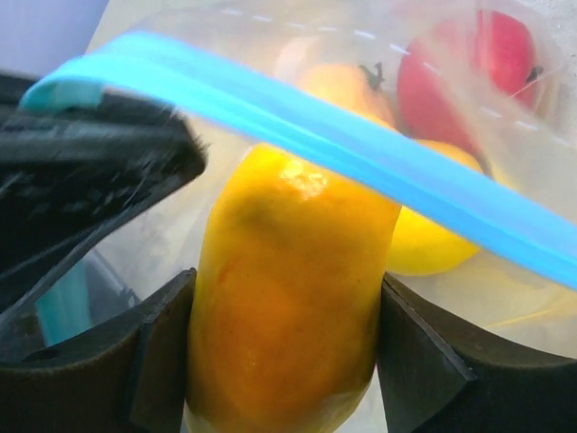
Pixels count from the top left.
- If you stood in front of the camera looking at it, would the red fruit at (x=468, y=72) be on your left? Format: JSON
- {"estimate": "yes"}
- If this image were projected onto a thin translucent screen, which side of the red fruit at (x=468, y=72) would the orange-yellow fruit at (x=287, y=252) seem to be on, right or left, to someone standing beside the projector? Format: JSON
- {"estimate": "left"}
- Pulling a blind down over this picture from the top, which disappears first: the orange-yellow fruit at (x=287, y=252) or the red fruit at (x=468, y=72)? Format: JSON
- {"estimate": "the red fruit"}
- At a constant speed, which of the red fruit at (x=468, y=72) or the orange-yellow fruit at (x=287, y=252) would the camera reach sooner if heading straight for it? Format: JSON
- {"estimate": "the orange-yellow fruit"}
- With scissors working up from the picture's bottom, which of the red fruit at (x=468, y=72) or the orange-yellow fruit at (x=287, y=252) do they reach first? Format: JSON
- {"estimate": "the orange-yellow fruit"}
